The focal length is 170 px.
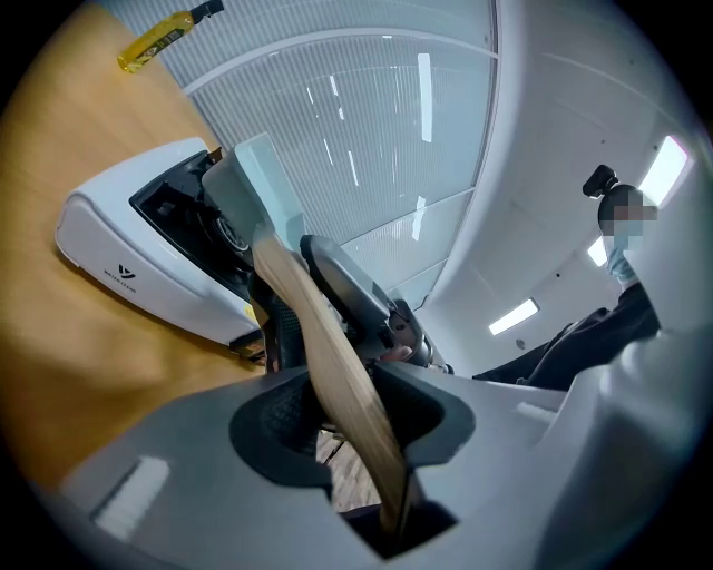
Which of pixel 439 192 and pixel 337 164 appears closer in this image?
pixel 337 164

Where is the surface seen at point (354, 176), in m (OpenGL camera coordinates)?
(-0.006, 0.573, -0.806)

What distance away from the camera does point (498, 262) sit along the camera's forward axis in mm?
1959

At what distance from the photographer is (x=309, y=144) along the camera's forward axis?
59.5 cm

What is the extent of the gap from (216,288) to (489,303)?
10.712 feet

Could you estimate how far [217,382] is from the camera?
0.142m

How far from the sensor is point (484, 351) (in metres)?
2.761

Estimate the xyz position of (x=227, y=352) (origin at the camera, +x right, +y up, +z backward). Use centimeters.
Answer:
(-17.0, -9.1, -18.2)

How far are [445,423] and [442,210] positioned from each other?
1631 mm

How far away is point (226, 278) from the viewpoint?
0.142m

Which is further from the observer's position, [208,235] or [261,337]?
[261,337]

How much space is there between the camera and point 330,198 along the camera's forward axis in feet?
2.804

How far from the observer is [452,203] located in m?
1.291

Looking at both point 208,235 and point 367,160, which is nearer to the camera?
point 208,235

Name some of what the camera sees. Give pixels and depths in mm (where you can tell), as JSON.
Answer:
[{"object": "handle", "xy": [333, 379], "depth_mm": 80}, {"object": "pan", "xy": [262, 184]}]

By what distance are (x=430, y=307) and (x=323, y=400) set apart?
4.252 metres

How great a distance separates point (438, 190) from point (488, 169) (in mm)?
617

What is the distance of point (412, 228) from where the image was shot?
1351 mm
